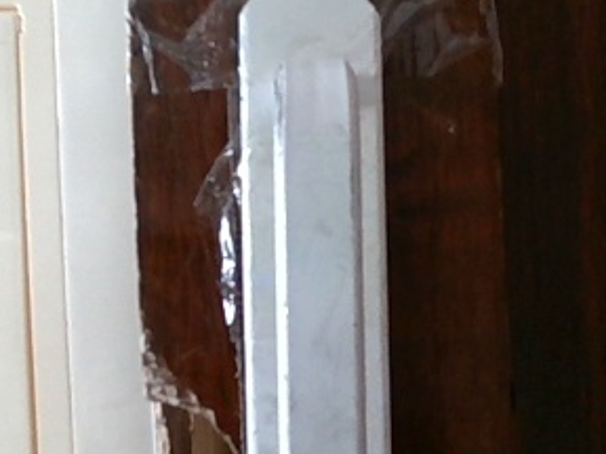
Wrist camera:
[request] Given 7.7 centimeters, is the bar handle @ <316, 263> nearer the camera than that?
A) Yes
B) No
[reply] B
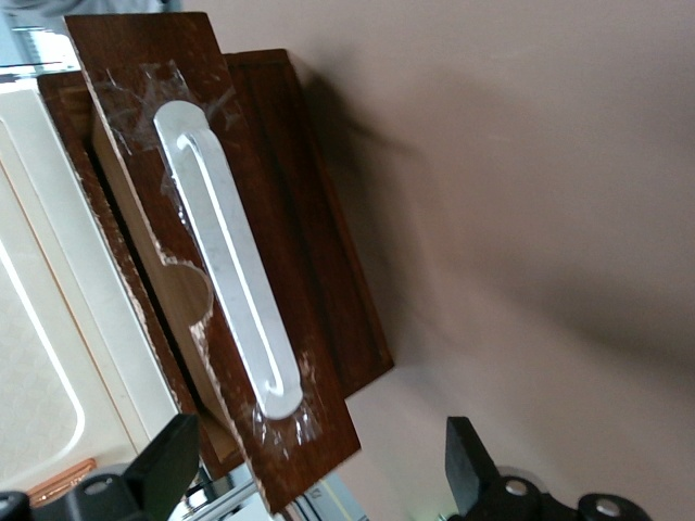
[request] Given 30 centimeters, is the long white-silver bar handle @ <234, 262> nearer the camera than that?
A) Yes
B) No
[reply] A
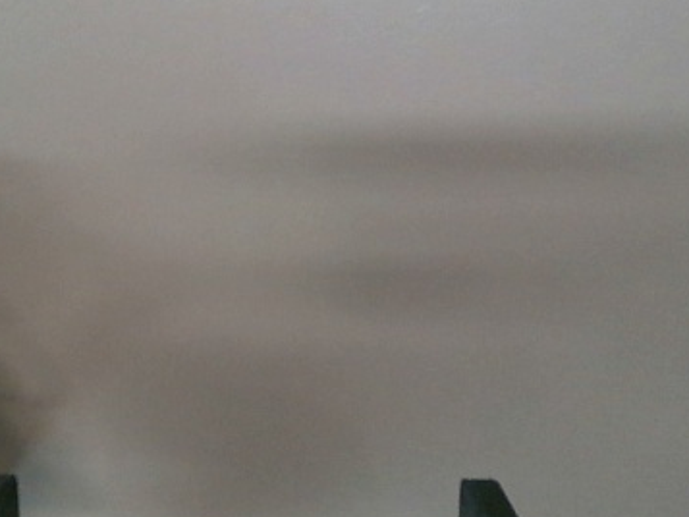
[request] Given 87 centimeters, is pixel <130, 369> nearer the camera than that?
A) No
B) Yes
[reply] B
